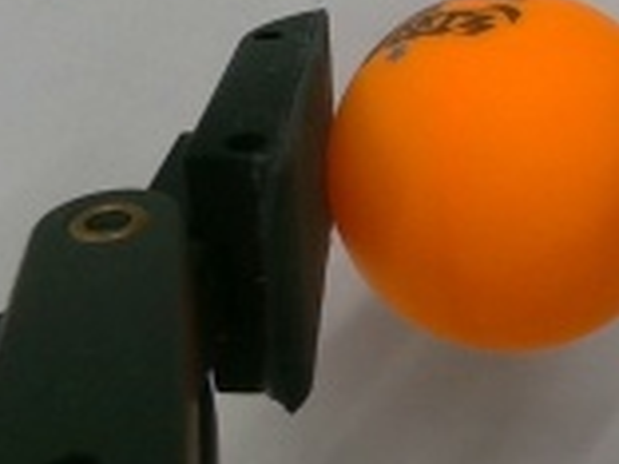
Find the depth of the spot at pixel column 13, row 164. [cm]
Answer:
14.6 cm, roughly.
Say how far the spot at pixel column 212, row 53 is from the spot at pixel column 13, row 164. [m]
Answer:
My estimate is 0.036 m.
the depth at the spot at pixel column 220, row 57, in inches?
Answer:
That's 5.9 in.
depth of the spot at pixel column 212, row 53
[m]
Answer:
Close to 0.149 m.
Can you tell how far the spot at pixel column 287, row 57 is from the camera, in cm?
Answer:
Estimated at 10.0 cm.
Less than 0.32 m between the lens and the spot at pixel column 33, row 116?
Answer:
yes
